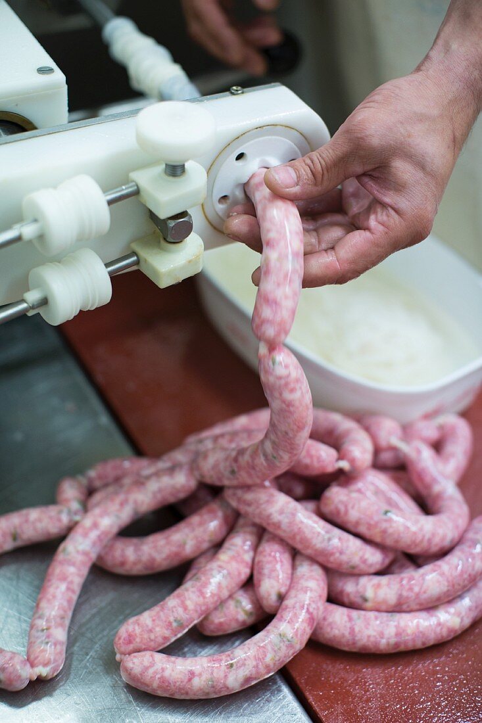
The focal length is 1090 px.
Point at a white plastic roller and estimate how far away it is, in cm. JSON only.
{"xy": [65, 215], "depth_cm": 51.9}
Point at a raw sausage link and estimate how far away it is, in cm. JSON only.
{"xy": [85, 557], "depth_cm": 66.2}
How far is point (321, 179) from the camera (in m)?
0.59
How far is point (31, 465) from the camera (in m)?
0.76
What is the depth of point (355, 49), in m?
0.87
